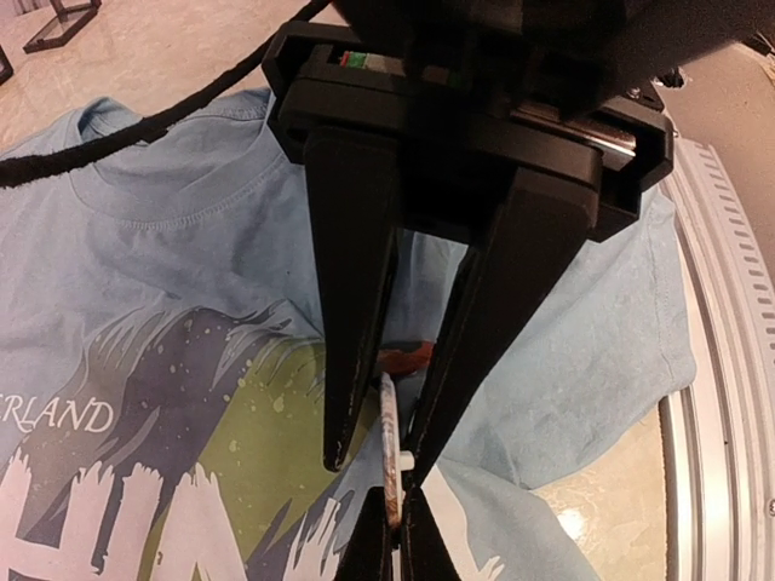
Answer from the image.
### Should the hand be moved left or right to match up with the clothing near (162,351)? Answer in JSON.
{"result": "left"}

